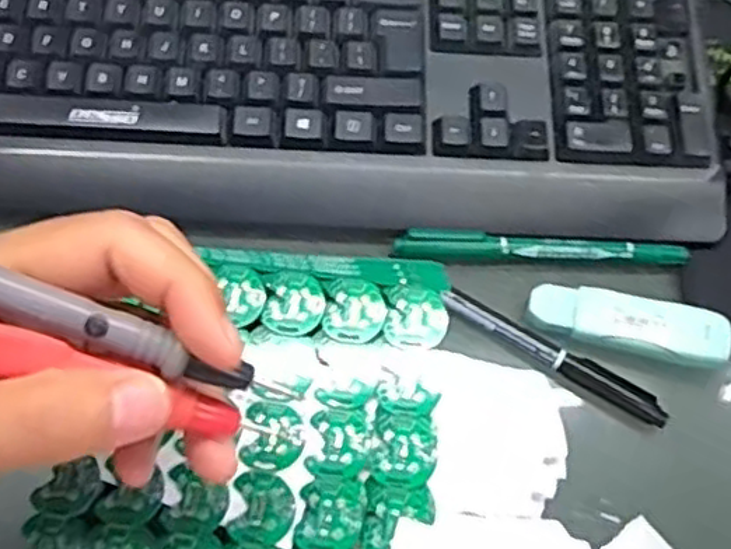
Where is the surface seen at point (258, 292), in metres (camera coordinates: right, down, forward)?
(-0.037, 0.006, 0.281)

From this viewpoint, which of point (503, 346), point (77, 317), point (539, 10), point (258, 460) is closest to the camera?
point (77, 317)

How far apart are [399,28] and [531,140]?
0.09m

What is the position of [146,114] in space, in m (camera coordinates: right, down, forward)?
(-0.104, -0.076, 0.380)

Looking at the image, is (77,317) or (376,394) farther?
(376,394)

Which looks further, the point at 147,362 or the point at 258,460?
the point at 258,460

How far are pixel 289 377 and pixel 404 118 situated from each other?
0.17 meters

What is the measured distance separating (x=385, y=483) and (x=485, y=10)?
0.26 m

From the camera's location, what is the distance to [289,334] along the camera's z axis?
10.90 inches

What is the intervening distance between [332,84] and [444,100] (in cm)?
5.5

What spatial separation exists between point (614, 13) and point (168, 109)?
231 mm

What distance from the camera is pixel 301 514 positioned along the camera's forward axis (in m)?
0.25

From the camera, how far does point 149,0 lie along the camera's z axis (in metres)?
0.40

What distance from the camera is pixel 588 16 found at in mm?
421

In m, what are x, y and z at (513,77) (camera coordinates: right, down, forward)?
(0.073, -0.098, 0.410)

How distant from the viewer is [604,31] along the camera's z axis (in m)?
0.42

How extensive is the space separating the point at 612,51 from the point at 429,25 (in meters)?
0.09

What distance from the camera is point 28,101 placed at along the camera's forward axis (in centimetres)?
37.6

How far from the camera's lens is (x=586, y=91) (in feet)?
1.34

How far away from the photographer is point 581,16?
420 millimetres

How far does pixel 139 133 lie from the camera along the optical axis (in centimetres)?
38.1

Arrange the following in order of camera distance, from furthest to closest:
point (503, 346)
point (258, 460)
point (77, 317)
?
point (503, 346) > point (258, 460) > point (77, 317)

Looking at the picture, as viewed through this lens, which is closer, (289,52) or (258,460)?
(258,460)
